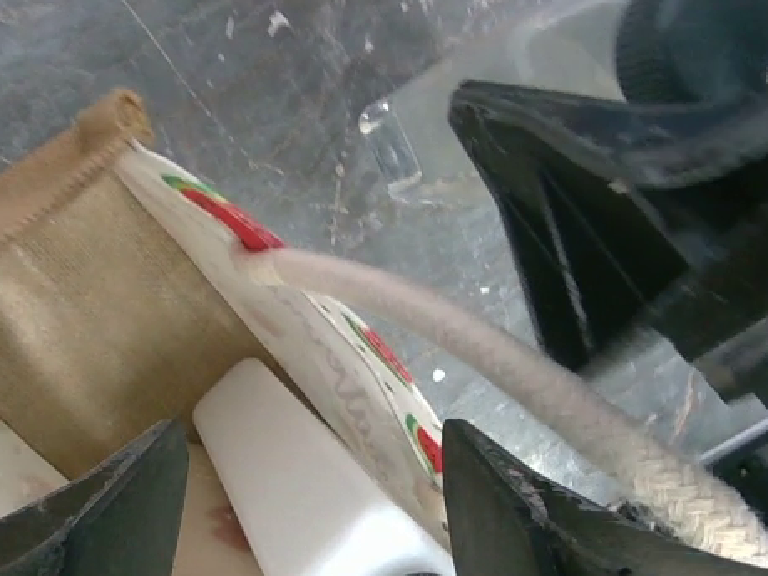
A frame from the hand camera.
Tell me the sideways distance I'd have to cover to line up with the white bottle seen at (298, 521). Answer in cm. Positive means left.
=> 0.5
how far do the fingers have to go forward to get to the white bottle seen at (298, 521)
Answer in cm.
=> 0.6
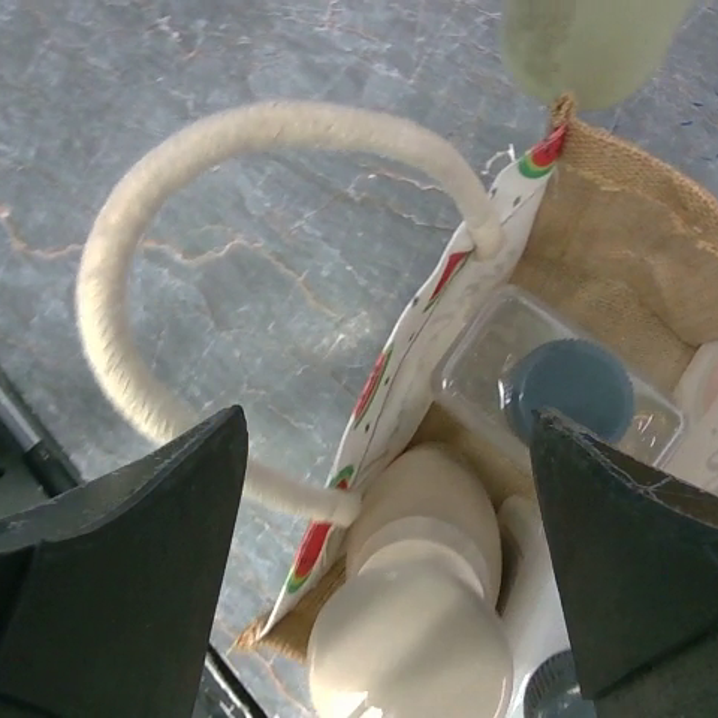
Tell me the sideways distance I'd have to cover to line up with the woven canvas bag seen at (663, 255). Answer in cm. Use signs: + is left.
=> -11.9
how far do the fingers have to go forward to get to the woven canvas bag seen at (663, 255)
Answer in cm.
=> 11.2
